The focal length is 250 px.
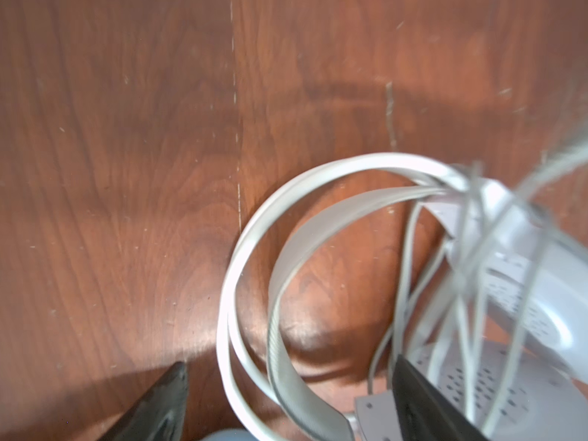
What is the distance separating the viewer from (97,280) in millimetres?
133

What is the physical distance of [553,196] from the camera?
215mm

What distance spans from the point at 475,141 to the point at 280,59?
0.147m

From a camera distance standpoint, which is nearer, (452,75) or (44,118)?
(44,118)

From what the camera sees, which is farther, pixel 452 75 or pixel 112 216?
pixel 452 75

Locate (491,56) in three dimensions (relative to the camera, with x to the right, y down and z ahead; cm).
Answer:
(13.3, -10.4, 17.5)

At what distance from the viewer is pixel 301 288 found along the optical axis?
0.167 metres

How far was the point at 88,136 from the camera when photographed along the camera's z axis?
12.2 cm

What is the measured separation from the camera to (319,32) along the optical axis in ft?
0.466

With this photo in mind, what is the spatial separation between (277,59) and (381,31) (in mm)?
66

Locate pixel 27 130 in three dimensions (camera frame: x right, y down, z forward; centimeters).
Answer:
(-12.2, -3.9, 11.5)

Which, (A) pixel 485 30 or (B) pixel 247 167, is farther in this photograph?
(A) pixel 485 30

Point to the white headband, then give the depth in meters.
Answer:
[249, 244], 0.139 meters

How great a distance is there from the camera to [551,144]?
0.667 feet

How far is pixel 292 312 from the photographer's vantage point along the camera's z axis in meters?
0.168

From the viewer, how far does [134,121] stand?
0.126 metres

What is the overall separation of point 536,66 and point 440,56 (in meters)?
0.084

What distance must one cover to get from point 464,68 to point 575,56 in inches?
3.98
